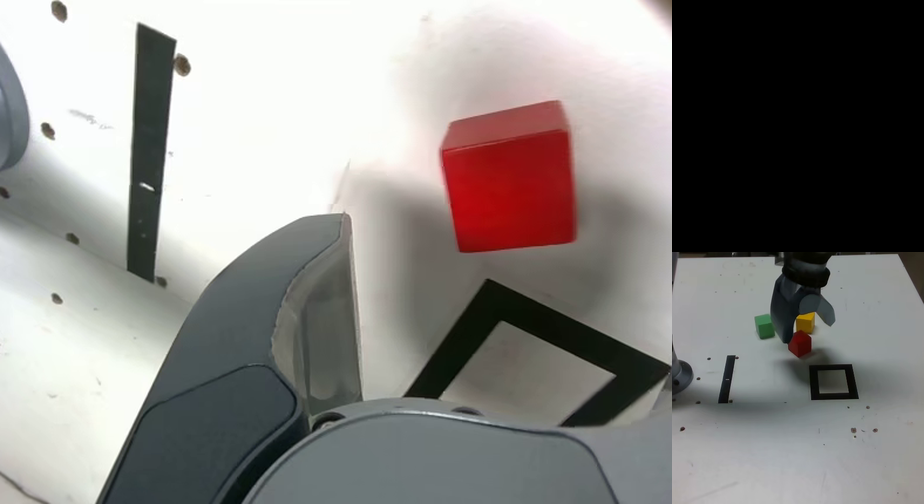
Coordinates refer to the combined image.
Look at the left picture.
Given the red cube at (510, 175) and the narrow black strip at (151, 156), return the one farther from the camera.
The narrow black strip
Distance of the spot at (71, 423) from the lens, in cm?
42.7cm
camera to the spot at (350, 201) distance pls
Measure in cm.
21.6cm
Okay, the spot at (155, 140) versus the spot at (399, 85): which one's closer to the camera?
The spot at (399, 85)
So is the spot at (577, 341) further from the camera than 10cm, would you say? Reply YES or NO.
YES
